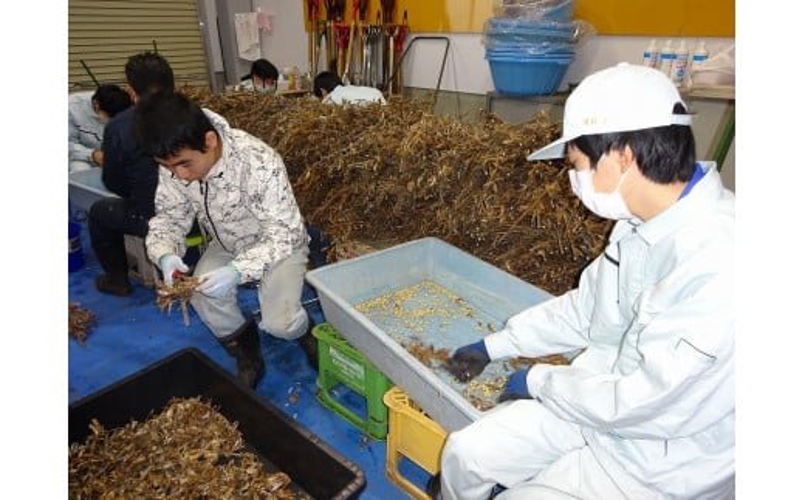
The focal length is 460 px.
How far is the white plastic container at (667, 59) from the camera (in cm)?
362.5
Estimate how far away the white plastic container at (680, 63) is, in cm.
357.2
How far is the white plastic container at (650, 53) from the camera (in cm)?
381.6
